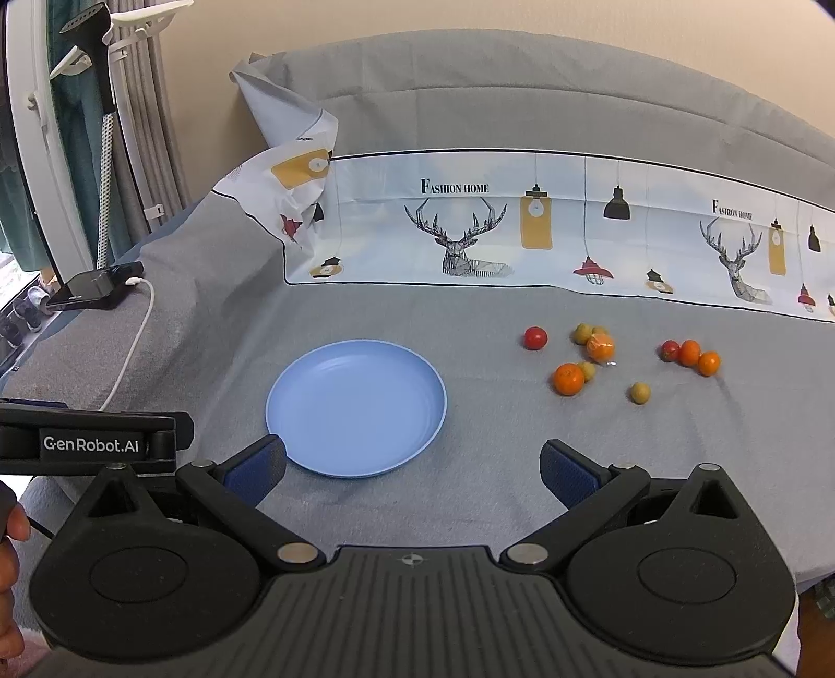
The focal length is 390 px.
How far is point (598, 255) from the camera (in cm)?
66.8
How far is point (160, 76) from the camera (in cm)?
69.7
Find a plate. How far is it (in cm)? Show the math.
Position in the image: (356, 407)
Edge pixels: (265, 409), (447, 409)
Apparent size = 447 - 265 = 182 px
True size ≈ 19.8 cm
Depth = focal length * true size / apparent size = 390 * 19.8 / 182 = 42.4 cm
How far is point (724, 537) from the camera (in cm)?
4.9
